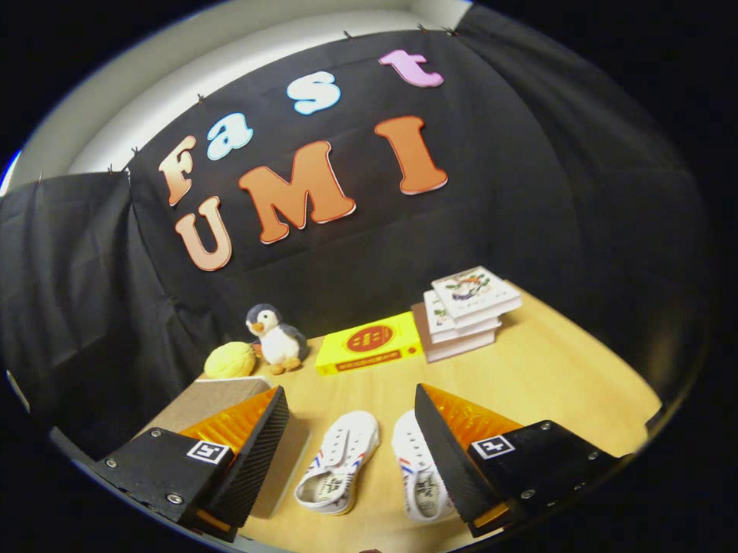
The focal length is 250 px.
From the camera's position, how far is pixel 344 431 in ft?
1.012

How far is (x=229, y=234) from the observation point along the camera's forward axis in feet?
2.770

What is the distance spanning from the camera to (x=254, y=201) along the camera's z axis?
0.796 meters

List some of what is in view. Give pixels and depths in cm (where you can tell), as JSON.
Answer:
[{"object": "bench", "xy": [540, 376], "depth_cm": 32.9}, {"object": "cardboard-coloured storage box", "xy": [217, 401]}]

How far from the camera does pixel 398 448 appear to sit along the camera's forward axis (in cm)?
26.0

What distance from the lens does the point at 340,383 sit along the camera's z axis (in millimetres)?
514

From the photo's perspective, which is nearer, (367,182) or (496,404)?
(496,404)

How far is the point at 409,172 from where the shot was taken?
2.377 ft

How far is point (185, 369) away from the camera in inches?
35.21

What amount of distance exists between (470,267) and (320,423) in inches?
26.95

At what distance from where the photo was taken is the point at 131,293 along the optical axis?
0.800 m

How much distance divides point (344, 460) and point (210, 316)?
1052mm

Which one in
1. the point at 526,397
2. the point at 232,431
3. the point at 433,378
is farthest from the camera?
the point at 433,378

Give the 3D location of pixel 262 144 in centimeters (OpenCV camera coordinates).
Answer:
(-36.6, -54.8, 72.7)

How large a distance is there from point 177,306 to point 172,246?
1.090ft

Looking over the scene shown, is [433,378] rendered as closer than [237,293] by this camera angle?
Yes

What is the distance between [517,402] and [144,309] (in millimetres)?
1419

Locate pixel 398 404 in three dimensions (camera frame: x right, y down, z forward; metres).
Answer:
(0.058, 0.262, 0.398)
